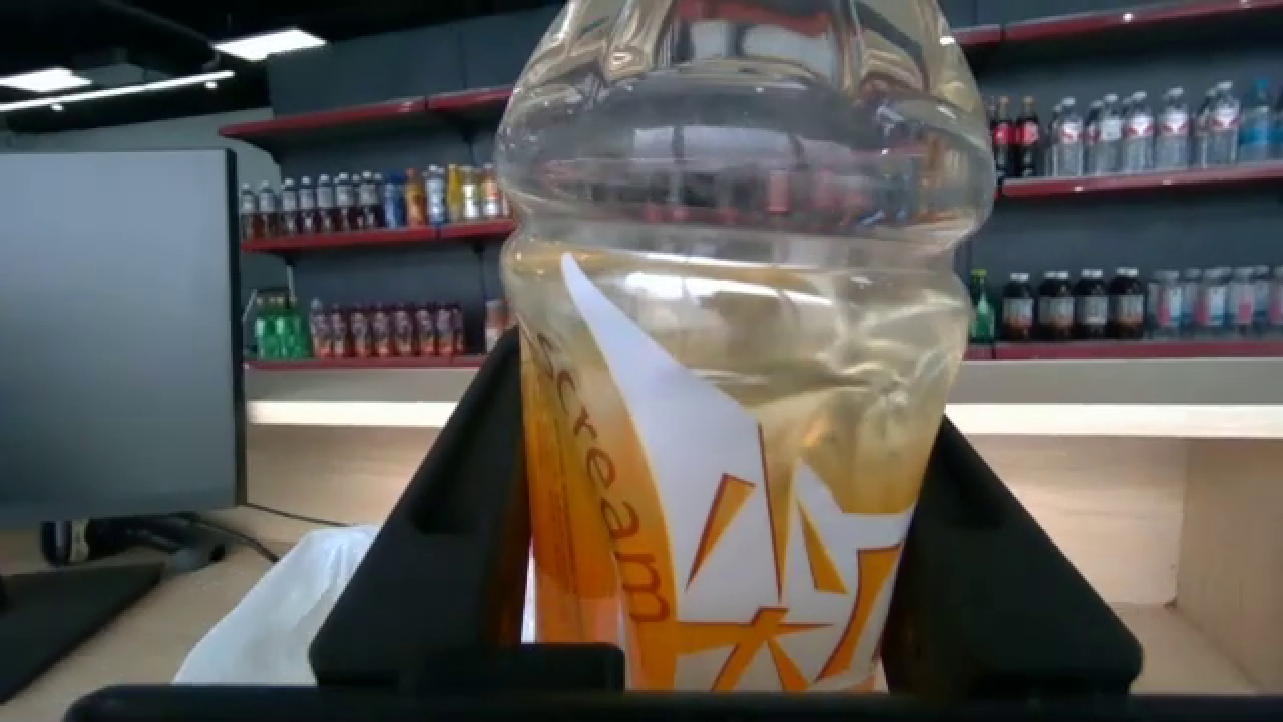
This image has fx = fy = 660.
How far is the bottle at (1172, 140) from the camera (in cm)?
160.9
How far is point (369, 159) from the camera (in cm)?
202.1
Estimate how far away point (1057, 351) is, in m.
1.541
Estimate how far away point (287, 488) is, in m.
0.639
